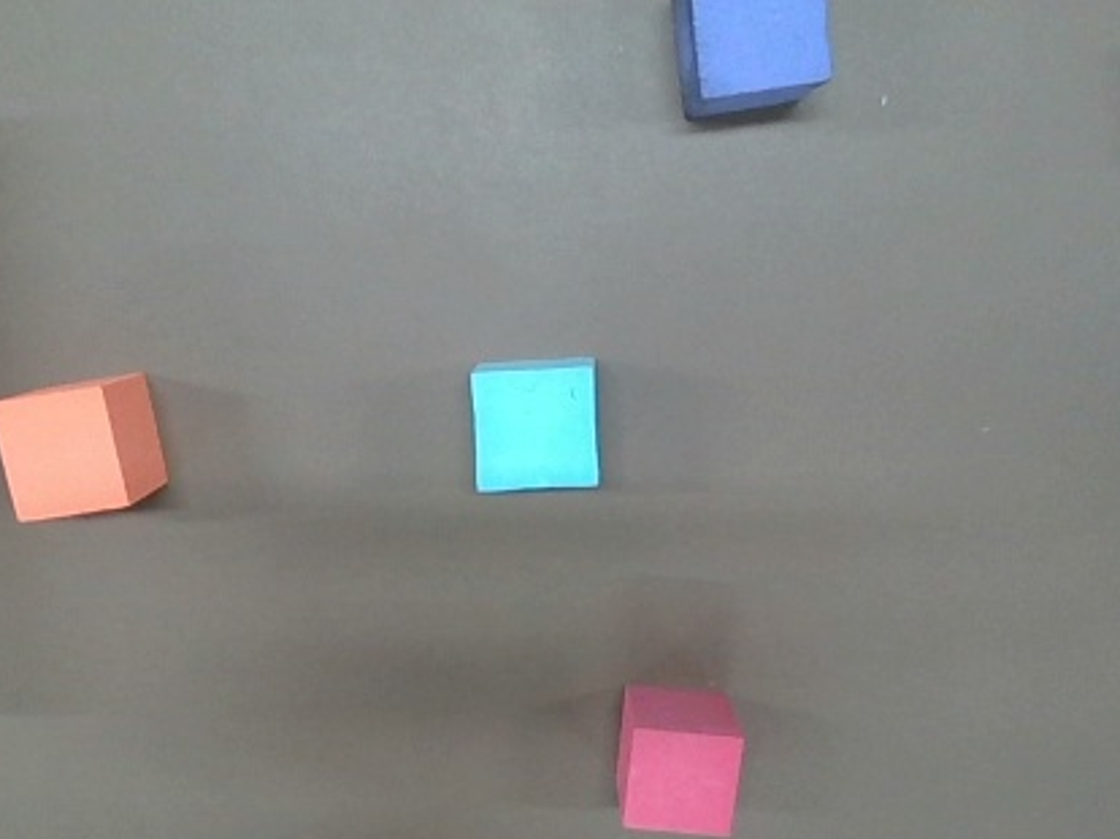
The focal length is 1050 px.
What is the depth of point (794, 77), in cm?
46.7
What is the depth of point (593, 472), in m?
0.516
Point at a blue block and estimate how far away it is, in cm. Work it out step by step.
Position in the image: (748, 6)
Edges: (678, 42), (827, 17)
Apparent size = √((827 − 678)² + (42 − 17)²) = 151 px
Real size ≈ 6.6 cm
Depth = focal length × real size ÷ apparent size = 1050 × 6.6 ÷ 151 = 45.9 cm
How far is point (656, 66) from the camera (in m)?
0.521
